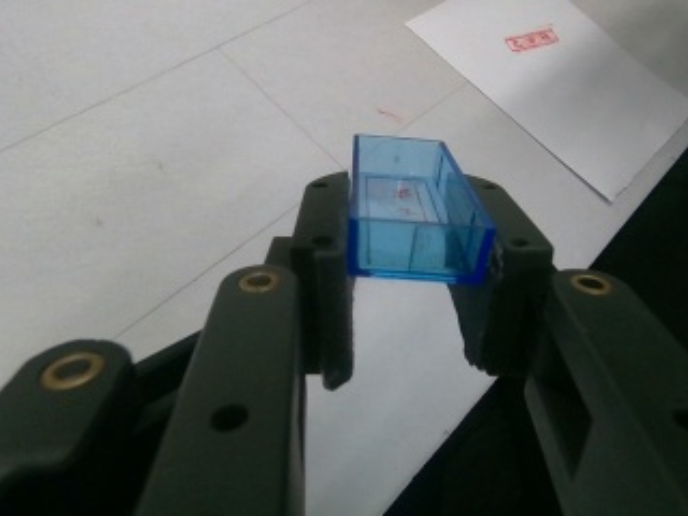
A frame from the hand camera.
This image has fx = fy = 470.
Input: Which is closer to the camera if you compare the spot at pixel x=33, y=287 and the spot at pixel x=46, y=360? Tell me briefly.
Output: the spot at pixel x=46, y=360
Input: The spot at pixel x=310, y=310 is how far from the camera in m? Round it. Tell me briefly.
Output: About 0.09 meters from the camera.
Input: Which sits in front relative to the camera, the spot at pixel x=674, y=59 or the spot at pixel x=624, y=207? Tell me briefly.
Output: The nearer one is the spot at pixel x=624, y=207.
Input: Quick one: depth of the spot at pixel x=626, y=474 in m? Round it. Tell me briefly.
Output: 0.05 meters, roughly.
Input: Checking: how far is the spot at pixel x=643, y=248 from my camera right now in m? Round it. Tell me briefly.
Output: The spot at pixel x=643, y=248 sits about 0.22 meters away.
Input: distance from the spot at pixel x=310, y=310 to the spot at pixel x=624, y=207 in m? Round it. Tell me briefly.
Output: My estimate is 0.21 meters.
